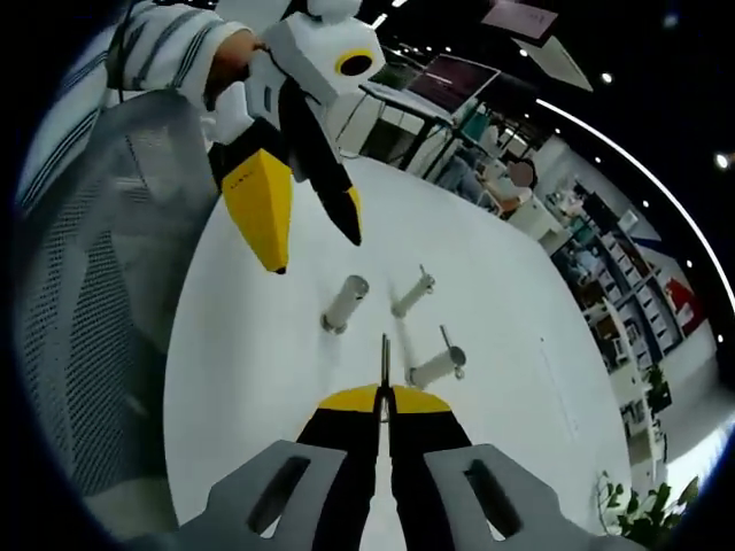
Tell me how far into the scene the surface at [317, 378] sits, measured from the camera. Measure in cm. around 18.8 cm
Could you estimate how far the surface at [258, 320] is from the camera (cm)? around 19.4 cm
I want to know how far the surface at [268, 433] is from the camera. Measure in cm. around 14.0 cm
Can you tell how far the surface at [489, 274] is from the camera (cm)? around 46.2 cm
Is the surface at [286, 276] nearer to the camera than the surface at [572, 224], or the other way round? the surface at [286, 276]
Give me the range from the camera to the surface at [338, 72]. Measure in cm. around 11.6 cm
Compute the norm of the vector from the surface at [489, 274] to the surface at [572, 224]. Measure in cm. around 418.8 cm
